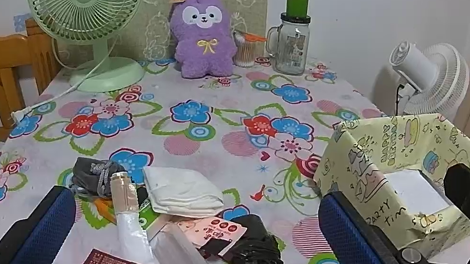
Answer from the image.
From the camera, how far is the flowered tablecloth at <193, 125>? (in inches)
~18.7 inches
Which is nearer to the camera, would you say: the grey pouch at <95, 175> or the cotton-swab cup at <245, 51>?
the grey pouch
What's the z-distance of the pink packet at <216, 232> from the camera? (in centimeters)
~25.4 centimeters
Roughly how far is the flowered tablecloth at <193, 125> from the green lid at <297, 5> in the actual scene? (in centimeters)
~37.3 centimeters
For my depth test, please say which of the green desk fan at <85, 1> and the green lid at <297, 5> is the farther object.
the green lid
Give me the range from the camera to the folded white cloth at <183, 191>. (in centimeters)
~28.3 centimeters
